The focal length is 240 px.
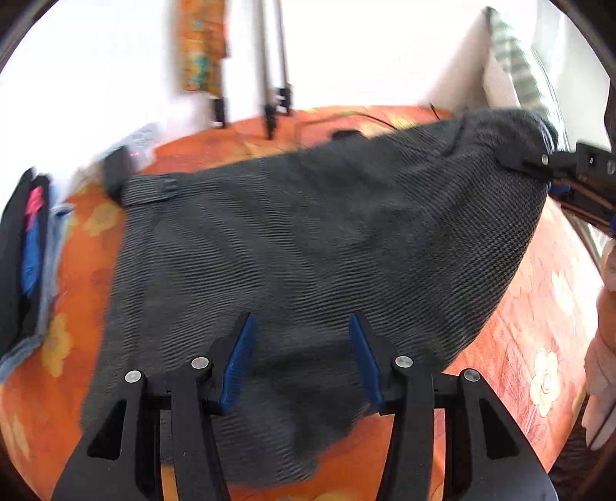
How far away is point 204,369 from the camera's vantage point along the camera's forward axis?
6.9 centimetres

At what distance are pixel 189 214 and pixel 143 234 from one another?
0.045 m

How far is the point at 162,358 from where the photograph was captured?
0.376ft

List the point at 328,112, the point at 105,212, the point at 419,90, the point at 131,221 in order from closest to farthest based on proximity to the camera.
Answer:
the point at 131,221 → the point at 105,212 → the point at 328,112 → the point at 419,90

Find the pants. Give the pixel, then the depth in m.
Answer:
(308, 239), 0.164 m

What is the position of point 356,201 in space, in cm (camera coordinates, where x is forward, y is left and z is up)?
(18.7, -4.4, 4.4)

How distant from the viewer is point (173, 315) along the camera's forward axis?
0.430 feet

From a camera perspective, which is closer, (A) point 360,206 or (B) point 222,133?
(A) point 360,206

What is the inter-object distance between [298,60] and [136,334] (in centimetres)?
42.0

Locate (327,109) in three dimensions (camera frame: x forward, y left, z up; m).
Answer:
(0.358, -0.043, 0.257)

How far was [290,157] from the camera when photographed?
219 millimetres

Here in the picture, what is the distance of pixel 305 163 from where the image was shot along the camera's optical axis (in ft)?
0.704

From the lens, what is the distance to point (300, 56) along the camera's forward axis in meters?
0.284

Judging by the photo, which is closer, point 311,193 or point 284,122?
point 311,193

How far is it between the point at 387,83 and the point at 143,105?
1.531ft

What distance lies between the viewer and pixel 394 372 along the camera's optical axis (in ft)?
0.228

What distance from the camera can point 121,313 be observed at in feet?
0.433

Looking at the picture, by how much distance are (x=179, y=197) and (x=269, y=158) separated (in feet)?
0.309

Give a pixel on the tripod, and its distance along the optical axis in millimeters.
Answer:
(263,69), 217 millimeters
